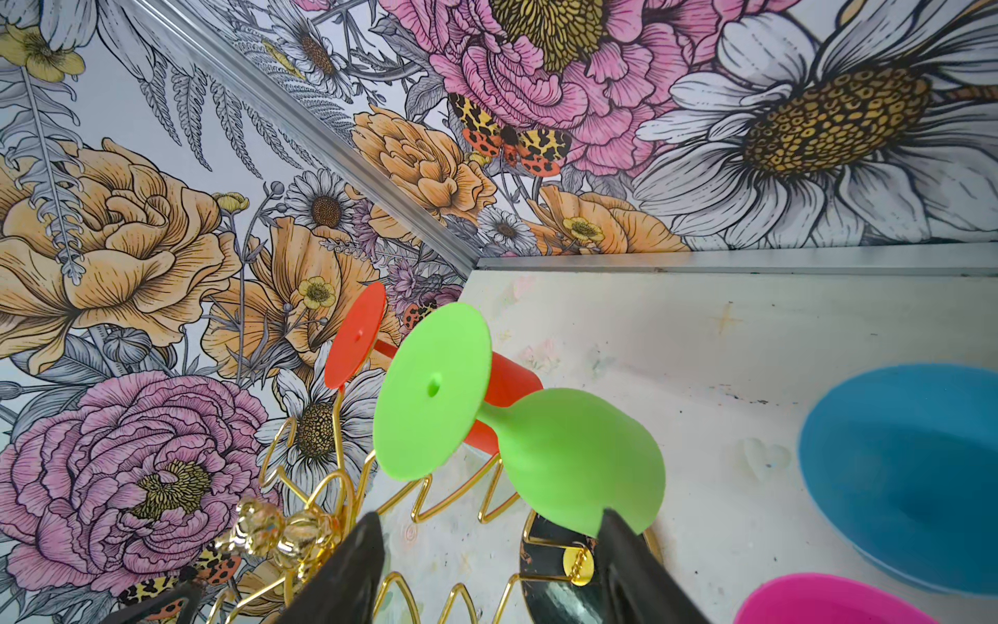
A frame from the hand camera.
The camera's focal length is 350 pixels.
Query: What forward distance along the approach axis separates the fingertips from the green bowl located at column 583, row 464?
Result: Approximately 0.072 m.
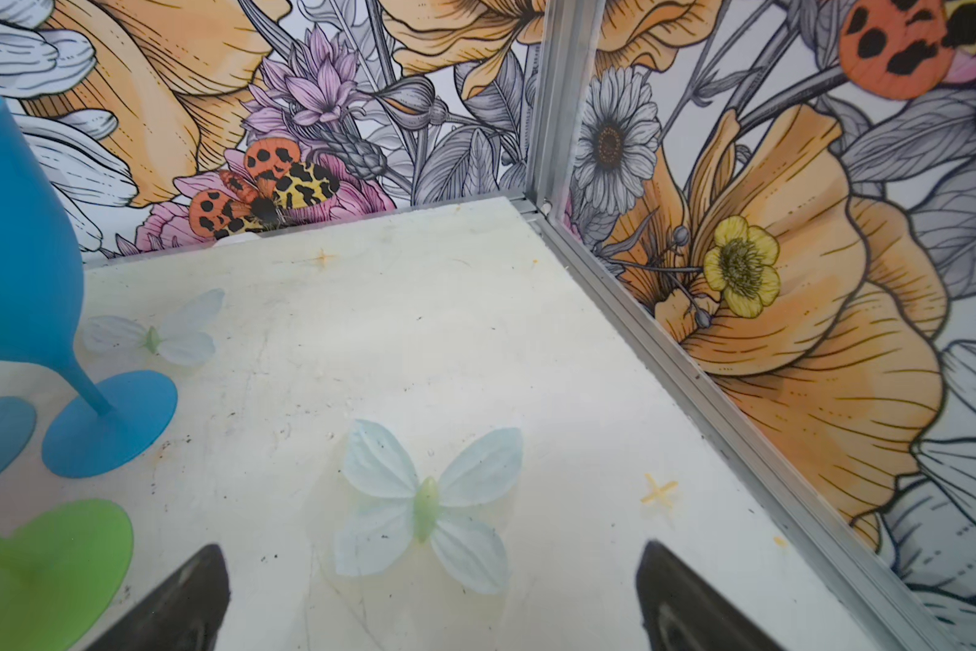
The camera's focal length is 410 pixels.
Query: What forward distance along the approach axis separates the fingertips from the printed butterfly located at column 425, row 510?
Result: Approximately 0.092 m.
